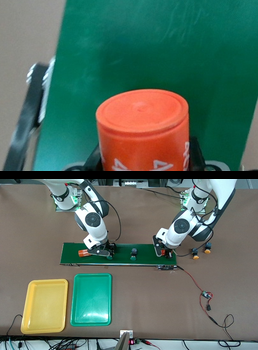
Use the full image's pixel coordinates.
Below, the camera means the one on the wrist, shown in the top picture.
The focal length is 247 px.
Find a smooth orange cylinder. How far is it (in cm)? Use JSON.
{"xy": [143, 145], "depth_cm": 10.3}
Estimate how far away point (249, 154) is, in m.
0.261
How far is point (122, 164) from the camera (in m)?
0.106
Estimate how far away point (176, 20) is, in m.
0.168
